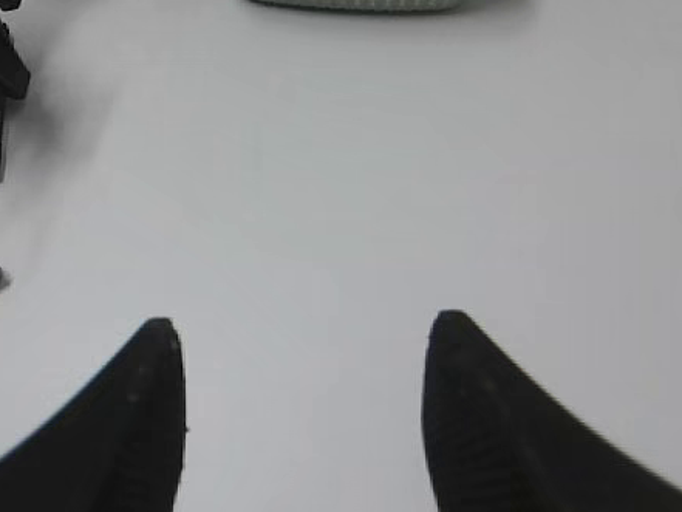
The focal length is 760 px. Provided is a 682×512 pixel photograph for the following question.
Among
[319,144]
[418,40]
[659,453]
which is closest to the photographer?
[659,453]

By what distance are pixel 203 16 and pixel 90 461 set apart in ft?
1.549

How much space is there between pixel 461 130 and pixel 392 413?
0.602ft

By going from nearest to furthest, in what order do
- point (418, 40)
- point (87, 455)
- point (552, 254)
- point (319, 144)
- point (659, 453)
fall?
point (87, 455)
point (659, 453)
point (552, 254)
point (319, 144)
point (418, 40)

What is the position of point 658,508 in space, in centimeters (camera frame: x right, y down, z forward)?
(2.9, 2.3, 7.2)

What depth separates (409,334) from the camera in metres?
0.372

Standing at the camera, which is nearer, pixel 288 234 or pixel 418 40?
pixel 288 234

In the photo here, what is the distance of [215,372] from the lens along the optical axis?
0.360m

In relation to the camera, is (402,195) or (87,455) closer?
(87,455)

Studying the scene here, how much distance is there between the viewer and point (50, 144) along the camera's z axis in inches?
17.28

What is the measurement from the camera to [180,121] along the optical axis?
45.1 centimetres

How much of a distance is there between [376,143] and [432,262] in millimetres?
88

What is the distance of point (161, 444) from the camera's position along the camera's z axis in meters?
0.103

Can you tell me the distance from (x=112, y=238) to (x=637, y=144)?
0.302 meters

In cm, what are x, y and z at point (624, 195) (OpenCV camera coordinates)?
(15.5, -3.3, 42.3)

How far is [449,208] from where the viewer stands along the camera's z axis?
41.7cm

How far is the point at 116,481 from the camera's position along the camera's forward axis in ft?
0.272

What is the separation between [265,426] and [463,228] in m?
0.150

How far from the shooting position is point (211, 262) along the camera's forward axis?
0.394 metres

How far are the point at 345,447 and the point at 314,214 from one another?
5.14 inches

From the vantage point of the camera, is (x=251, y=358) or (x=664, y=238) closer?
(x=251, y=358)

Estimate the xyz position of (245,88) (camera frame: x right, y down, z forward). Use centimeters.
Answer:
(-6.0, -10.4, 46.8)

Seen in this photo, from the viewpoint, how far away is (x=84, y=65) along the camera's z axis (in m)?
0.478
